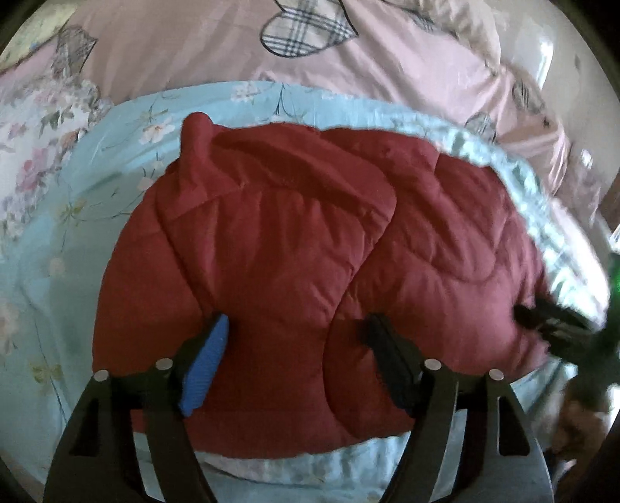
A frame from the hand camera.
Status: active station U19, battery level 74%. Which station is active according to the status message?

The active station is U19.

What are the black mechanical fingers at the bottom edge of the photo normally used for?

Gripping and holding objects

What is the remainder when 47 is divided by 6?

The remainder is 5.

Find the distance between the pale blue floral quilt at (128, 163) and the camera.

From the viewpoint of this photo, the pale blue floral quilt at (128, 163) is 28.4 centimetres away.

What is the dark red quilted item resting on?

It is resting on a pale blue fabric with a floral pattern.

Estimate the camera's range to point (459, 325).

The range from the camera to point (459, 325) is 11.5 centimetres.

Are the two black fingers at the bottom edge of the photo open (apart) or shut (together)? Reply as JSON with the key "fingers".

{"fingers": "open"}

